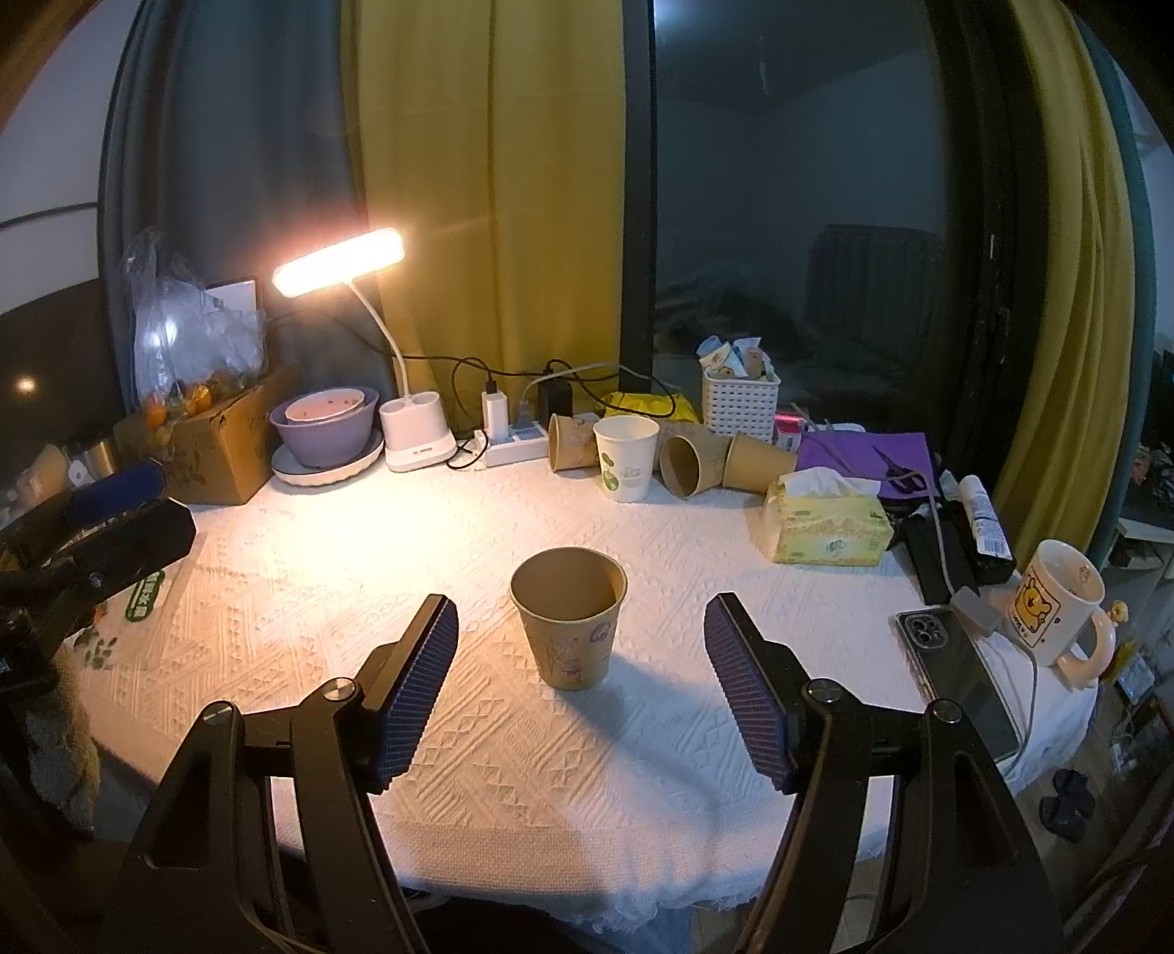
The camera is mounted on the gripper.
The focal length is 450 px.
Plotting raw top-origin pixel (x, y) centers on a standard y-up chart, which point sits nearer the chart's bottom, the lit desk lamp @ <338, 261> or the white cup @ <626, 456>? the lit desk lamp
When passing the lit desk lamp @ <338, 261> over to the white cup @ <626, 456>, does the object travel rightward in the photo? yes
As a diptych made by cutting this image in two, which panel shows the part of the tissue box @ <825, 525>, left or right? right
